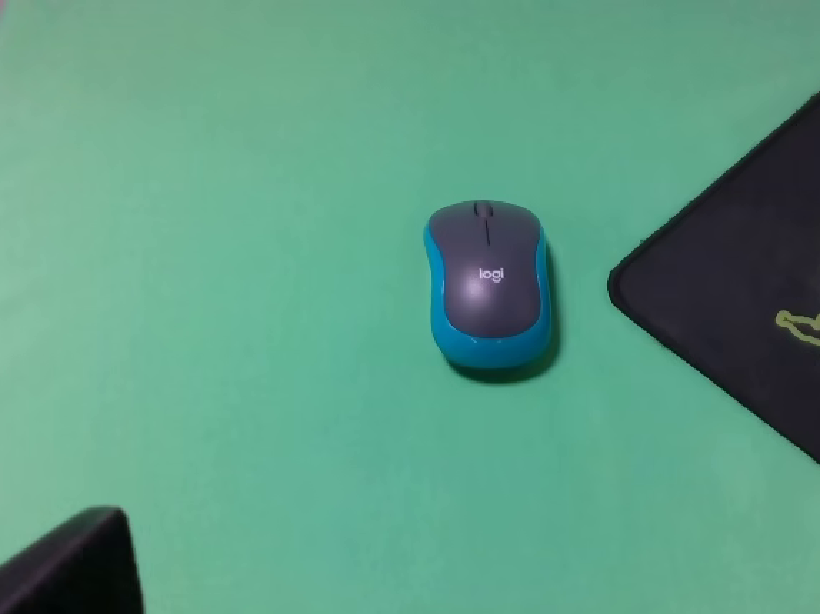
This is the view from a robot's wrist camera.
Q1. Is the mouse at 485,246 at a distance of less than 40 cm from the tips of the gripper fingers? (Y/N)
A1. Y

